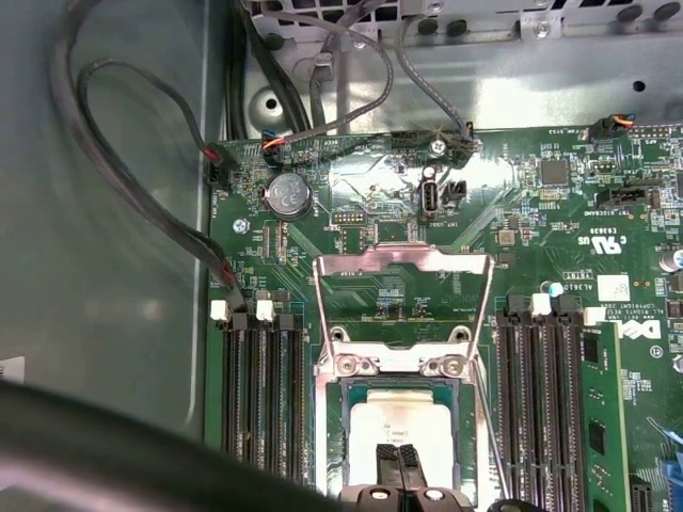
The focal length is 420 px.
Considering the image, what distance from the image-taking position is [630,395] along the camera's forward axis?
179 mm

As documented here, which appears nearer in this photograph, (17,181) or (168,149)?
(17,181)

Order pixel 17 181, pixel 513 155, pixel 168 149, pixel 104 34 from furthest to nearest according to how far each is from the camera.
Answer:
pixel 513 155 > pixel 168 149 > pixel 104 34 > pixel 17 181

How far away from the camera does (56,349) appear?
112 millimetres

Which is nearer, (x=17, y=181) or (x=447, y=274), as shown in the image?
(x=17, y=181)

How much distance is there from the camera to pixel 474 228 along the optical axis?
0.632ft

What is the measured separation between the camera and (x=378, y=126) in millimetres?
215

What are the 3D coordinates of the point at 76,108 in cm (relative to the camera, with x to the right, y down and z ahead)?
(-7.0, -4.0, 10.9)

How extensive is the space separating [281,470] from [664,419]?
0.545ft

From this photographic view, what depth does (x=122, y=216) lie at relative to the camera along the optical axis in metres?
0.14

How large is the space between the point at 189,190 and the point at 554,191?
0.17 metres

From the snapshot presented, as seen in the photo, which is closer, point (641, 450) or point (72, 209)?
point (72, 209)

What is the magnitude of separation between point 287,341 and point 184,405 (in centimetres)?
5.3

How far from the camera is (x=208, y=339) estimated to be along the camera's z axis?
0.651 ft

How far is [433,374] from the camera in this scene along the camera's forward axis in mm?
182

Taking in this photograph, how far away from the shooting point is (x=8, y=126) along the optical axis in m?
0.10

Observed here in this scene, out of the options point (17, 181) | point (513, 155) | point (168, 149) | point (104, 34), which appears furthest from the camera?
point (513, 155)

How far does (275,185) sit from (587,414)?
6.56 inches

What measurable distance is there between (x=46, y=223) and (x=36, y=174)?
0.041ft

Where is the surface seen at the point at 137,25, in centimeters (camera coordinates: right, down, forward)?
(-7.4, -8.6, 15.1)

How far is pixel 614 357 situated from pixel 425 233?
89 millimetres

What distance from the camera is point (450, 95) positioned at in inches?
8.44

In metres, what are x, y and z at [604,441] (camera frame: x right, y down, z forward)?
(0.100, 0.068, 0.158)
